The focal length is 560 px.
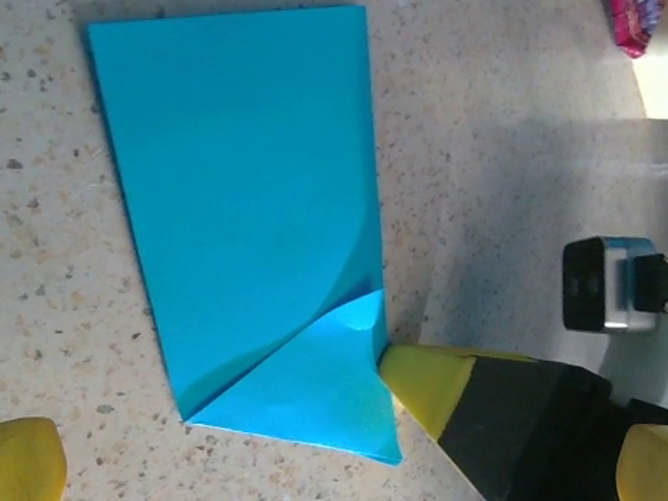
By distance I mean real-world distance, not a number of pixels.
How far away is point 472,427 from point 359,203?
93 millimetres

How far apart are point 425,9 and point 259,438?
17.4 cm

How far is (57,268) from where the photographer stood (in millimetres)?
129

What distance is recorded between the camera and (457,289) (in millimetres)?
278

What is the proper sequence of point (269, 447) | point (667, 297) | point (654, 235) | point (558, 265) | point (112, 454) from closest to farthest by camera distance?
point (112, 454)
point (269, 447)
point (667, 297)
point (558, 265)
point (654, 235)

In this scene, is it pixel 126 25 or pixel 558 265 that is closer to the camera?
pixel 126 25

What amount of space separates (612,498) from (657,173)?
468 millimetres

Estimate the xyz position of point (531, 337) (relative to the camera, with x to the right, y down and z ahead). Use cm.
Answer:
(13.0, 5.7, 36.6)

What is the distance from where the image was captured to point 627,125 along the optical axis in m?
0.46

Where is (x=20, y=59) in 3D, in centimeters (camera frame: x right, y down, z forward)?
(-6.6, -4.0, 11.6)

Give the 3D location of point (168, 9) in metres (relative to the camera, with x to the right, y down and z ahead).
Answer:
(-0.042, -0.061, 0.139)

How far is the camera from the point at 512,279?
0.33 meters

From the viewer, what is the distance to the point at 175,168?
5.79 inches

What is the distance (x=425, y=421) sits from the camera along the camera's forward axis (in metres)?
0.21

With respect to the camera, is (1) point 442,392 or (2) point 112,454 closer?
(2) point 112,454

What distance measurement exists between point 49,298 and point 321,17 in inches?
4.56

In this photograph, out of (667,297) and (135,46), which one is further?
(667,297)

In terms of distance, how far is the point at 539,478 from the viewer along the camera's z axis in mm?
210

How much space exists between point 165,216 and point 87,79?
3.8 centimetres

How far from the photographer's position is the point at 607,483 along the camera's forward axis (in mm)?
189

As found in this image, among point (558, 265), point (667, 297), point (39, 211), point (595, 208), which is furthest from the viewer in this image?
point (595, 208)

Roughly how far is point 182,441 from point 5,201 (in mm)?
85

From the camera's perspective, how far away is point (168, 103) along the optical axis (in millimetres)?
142
